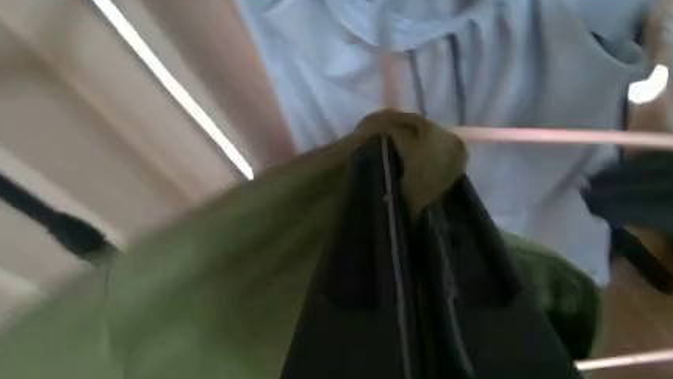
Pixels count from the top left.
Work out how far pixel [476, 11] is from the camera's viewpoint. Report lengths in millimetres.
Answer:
416 millimetres
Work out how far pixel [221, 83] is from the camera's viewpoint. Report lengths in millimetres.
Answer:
818 millimetres
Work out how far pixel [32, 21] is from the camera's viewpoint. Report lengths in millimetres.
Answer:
664 millimetres
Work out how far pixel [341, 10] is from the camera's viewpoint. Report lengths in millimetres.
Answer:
513 millimetres
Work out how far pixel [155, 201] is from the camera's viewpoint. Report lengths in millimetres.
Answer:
973 millimetres
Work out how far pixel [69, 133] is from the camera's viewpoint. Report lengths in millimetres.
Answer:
795 millimetres
